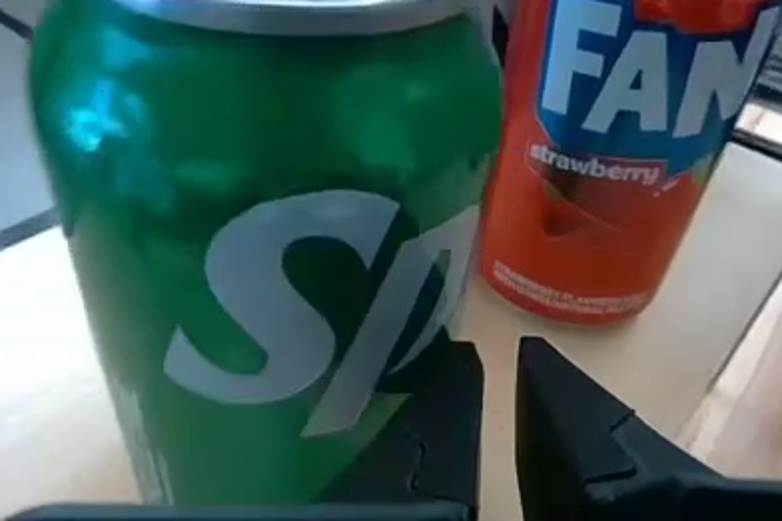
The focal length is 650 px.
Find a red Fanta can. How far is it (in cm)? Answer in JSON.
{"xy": [639, 98], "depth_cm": 14.9}
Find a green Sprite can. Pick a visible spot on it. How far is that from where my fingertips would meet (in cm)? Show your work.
Where the fingertips would meet: at (483, 376), depth ≈ 11.0 cm
Green Sprite can: at (270, 198), depth ≈ 7.5 cm
Ahead = object depth - fingertip depth = 7.5 - 11.0 = -3.5 cm
Right of the fingertips ≈ -2.8 cm
Down from the fingertips ≈ -2.7 cm
Distance = √(ahead² + right² + down²) = √((-3.5)² + (-2.8)² + (-2.7)²) = 5.2 cm
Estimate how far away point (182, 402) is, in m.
0.098
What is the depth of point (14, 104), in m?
2.030
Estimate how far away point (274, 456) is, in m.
0.103
